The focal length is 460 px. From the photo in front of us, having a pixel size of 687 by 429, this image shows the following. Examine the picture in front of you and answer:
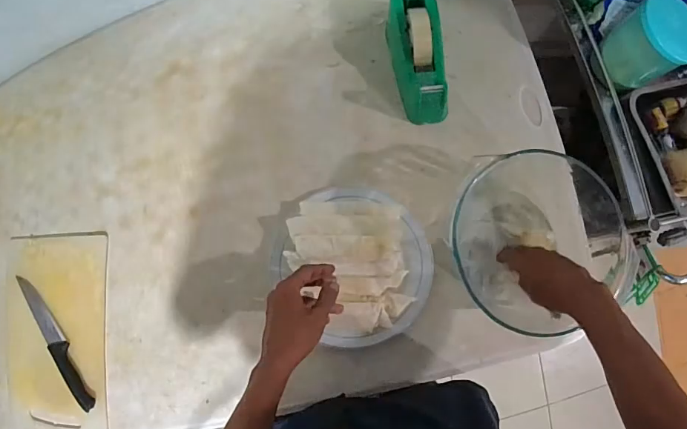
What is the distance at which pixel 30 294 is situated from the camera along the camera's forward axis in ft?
2.248

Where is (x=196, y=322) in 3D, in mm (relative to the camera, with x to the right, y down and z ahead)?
(-230, 160, 671)

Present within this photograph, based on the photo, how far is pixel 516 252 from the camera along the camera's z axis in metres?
0.579

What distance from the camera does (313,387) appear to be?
2.035 feet

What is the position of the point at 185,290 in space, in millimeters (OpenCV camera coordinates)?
(-248, 111, 680)

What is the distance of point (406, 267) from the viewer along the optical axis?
0.643m

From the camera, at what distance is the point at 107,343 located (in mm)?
671

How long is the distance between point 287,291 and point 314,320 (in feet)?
0.154

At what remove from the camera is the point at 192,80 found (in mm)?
732

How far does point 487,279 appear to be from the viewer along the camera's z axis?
2.094ft

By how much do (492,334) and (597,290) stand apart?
196mm

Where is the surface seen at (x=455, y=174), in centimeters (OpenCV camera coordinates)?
(16.6, -6.3, 67.3)

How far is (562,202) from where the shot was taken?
2.129 feet

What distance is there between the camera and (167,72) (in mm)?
740

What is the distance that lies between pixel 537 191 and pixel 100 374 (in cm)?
76.2

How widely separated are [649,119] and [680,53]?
6.92 inches

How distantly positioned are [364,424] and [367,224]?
0.269 metres
